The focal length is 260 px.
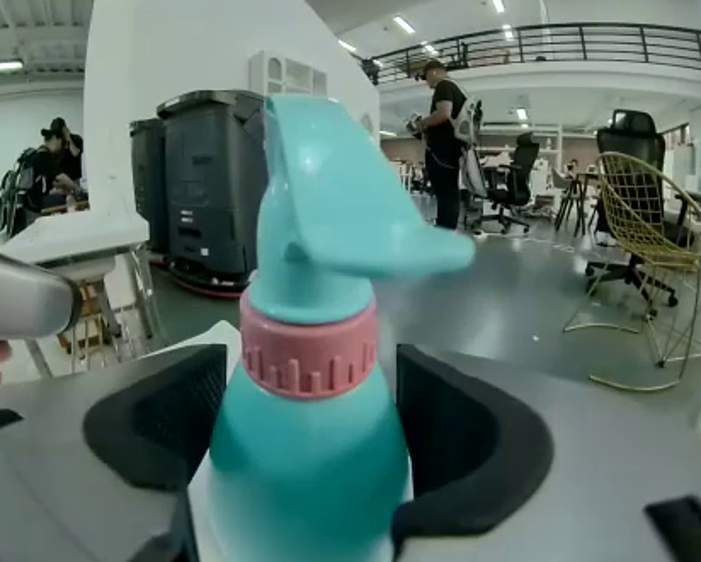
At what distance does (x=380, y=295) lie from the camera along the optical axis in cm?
144.7

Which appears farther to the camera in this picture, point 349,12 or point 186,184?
point 349,12

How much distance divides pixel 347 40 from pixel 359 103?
4231 mm

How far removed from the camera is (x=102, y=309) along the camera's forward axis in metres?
0.764

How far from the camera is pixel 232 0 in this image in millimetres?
1399

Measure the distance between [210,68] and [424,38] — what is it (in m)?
5.954

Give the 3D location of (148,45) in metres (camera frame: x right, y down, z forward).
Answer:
(-1.562, -1.776, 1.071)

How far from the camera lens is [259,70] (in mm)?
1875

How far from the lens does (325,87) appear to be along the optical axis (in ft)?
8.473

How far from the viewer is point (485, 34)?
3517mm

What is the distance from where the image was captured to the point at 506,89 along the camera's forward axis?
12.160 ft

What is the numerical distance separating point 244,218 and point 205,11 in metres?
2.260

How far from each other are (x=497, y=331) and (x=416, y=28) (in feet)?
23.121

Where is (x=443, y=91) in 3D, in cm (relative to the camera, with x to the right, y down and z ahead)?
(82.1, -149.6, 170.1)

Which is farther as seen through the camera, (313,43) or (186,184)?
(313,43)

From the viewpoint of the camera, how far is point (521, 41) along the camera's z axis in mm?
3245

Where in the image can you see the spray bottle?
(302,489)

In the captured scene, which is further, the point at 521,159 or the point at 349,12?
the point at 349,12
